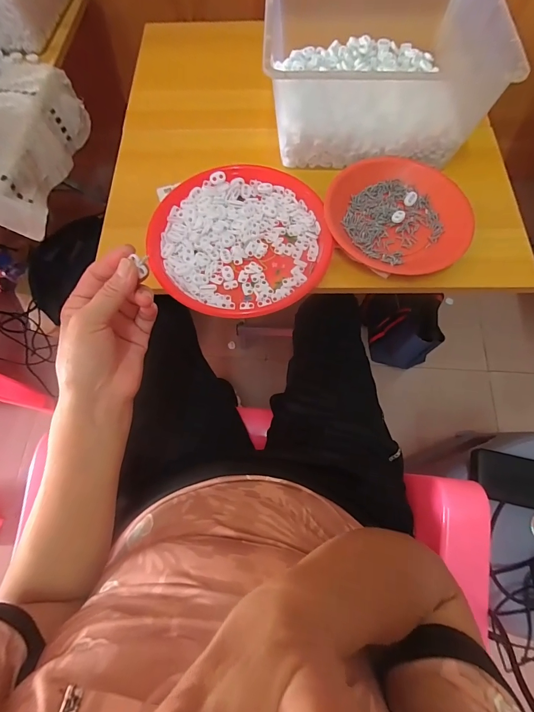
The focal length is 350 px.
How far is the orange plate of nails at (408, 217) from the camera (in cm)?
47.8
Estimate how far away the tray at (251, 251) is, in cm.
47.1
